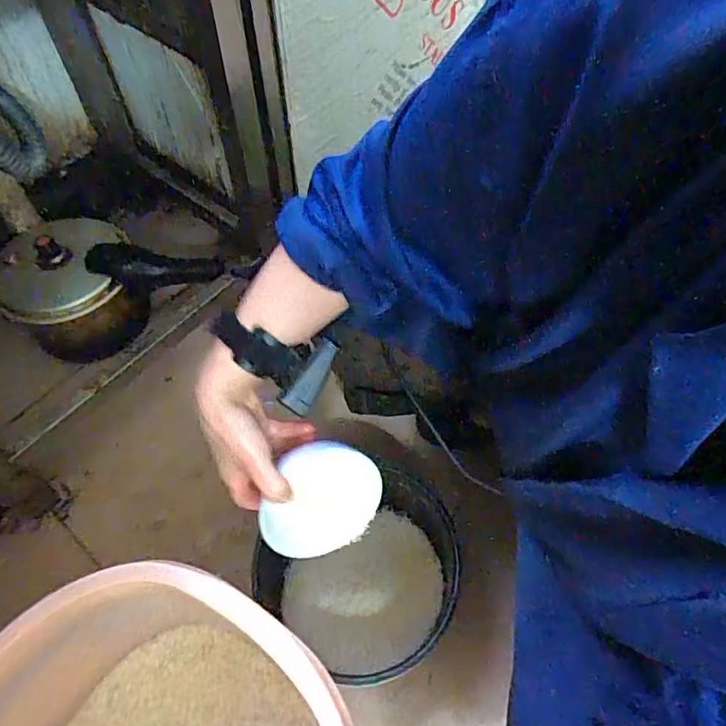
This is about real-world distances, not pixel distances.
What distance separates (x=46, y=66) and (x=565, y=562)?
2.991ft

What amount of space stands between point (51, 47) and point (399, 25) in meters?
0.484

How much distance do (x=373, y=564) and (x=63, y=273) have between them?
0.575m

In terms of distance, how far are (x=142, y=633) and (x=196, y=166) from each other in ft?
2.200

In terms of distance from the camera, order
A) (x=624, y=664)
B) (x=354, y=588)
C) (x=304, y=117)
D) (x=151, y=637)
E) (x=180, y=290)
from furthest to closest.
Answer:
1. (x=180, y=290)
2. (x=304, y=117)
3. (x=354, y=588)
4. (x=151, y=637)
5. (x=624, y=664)

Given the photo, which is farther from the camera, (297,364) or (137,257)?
(137,257)

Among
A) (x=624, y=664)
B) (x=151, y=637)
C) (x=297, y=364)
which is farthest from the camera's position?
(x=151, y=637)

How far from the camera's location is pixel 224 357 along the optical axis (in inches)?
16.63

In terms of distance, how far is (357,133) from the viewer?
77.0 cm

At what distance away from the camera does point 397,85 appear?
2.439ft

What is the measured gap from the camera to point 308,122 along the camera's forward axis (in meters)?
0.721

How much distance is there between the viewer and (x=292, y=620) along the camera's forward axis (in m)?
0.614

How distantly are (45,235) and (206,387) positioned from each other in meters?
0.507

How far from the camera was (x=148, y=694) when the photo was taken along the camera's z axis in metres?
0.562

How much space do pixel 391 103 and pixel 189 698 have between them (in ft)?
2.524

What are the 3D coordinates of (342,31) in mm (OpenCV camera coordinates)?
(-25, -405, 637)

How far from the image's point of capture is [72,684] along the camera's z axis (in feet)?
1.810

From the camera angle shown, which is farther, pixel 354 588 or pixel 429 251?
pixel 354 588

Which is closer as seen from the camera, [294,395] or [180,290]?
[294,395]

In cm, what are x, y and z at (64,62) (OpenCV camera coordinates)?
(-42.3, -42.7, 75.4)

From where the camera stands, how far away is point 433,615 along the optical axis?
2.085 feet

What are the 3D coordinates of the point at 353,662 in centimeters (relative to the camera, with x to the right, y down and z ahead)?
(-1.0, 33.1, 61.0)

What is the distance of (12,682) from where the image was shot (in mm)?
535
